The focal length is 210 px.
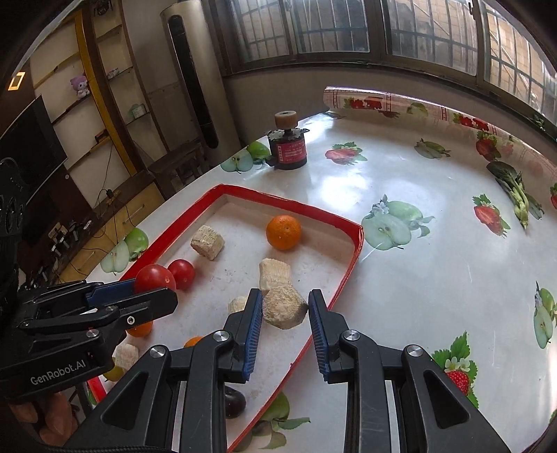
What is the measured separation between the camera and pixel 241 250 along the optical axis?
0.235m

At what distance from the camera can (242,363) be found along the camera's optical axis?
2.66 inches

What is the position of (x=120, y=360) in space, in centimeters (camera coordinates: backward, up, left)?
(-13.5, -11.5, 15.7)

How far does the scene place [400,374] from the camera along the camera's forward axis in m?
0.059

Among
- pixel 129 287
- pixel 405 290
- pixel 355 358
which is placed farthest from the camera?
pixel 405 290

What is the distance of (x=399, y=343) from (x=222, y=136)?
200.7 cm

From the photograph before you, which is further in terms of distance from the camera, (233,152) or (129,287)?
(233,152)

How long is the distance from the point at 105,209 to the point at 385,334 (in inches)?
77.41

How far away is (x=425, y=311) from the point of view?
0.156 metres

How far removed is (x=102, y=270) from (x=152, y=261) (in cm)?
11.4

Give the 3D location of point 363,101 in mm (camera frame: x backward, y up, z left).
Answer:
(-375, 302, -173)

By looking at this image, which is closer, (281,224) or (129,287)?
(129,287)

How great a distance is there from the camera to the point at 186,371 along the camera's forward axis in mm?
62

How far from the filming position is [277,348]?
161 mm

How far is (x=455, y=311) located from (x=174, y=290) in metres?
0.244

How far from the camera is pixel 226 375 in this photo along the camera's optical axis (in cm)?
6.4

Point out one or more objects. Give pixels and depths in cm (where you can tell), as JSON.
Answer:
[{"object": "red-rimmed tray", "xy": [353, 258]}, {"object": "loofah chunk", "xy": [284, 307], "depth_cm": 11.1}, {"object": "dark plum", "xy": [234, 402], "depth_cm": 11.7}, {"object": "fruit-print tablecloth", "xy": [435, 244], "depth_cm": 19.9}, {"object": "cork wheel", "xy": [286, 121], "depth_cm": 28.0}]

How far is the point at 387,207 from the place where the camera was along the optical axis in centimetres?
24.7
